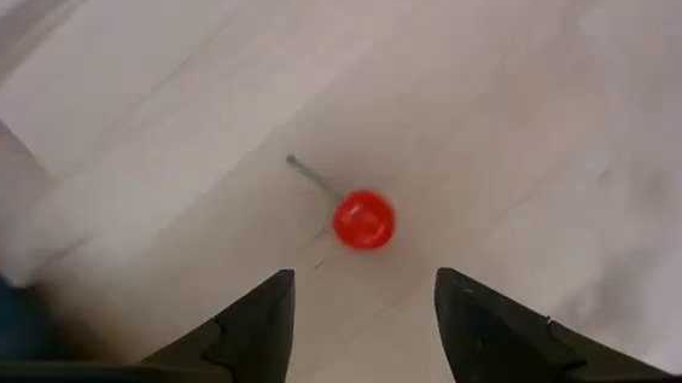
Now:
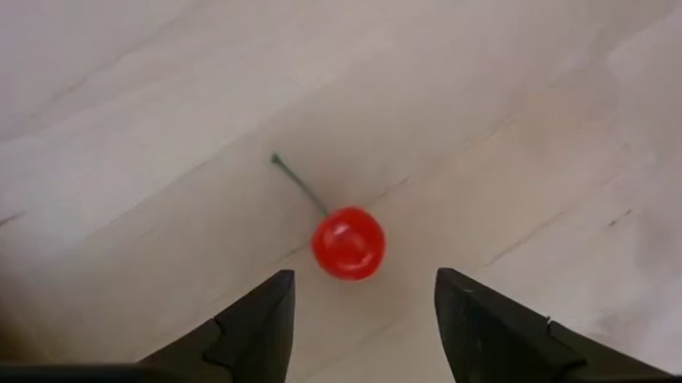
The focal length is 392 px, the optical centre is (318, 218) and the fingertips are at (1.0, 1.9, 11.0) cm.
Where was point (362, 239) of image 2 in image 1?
[374, 216]
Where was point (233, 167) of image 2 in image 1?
[257, 170]
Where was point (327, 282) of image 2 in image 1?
[348, 255]
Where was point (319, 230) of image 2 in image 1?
[337, 212]
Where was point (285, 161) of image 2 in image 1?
[300, 158]
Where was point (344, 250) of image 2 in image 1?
[359, 227]
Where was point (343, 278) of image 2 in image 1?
[361, 251]
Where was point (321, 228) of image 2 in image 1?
[338, 210]
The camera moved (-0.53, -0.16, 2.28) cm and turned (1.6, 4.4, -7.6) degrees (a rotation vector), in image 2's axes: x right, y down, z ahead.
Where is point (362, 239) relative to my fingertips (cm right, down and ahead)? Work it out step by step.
Same point in image 1: (374, 216)
Lens distortion: small
Corrected for the turn = (374, 216) rotated by (-1.6, -4.4, 7.6) degrees = (343, 232)
Parallax in x = 343 - 362 = -19 px
Pixels from centre = 343 - 318 = 25 px
Depth = (focal length * move right - pixels from centre * move ahead) / parallax = (392 * (-0.53) - 25 * 2.28) / (-19) = (-207.76 - 57) / (-19) = -264.76 / (-19) = 13.9 cm
Right of the camera = (x - centre x) * depth / focal length = (362 - 318) * 13.9 / 392 = 1.6 cm
Down from the camera = (y - centre y) * depth / focal length = (239 - 218) * 13.9 / 392 = 0.7 cm
Offset = (right, down, depth) - fingertips = (1.6, 0.7, 13.9) - (1.0, 1.9, 11.0) = (0.6, -1.2, 2.9) cm
Between the fingers? no
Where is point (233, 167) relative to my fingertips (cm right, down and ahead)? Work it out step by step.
Same point in image 1: (257, 170)
Lens distortion: small
Corrected for the turn = (257, 170) rotated by (-1.6, -4.4, 7.6) degrees = (232, 171)
Parallax in y = 171 - 167 = 4 px, too small to triangulate
Depth by eye: about 14.1 cm
Right of the camera = (x - centre x) * depth / focal length = (233 - 318) * 14.1 / 392 = -3.1 cm
Down from the camera = (y - centre y) * depth / focal length = (167 - 218) * 14.1 / 392 = -1.8 cm
Offset = (right, down, depth) - fingertips = (-3.1, -1.8, 14.1) - (1.0, 1.9, 11.0) = (-4.1, -3.7, 3.1) cm
Between the fingers? no
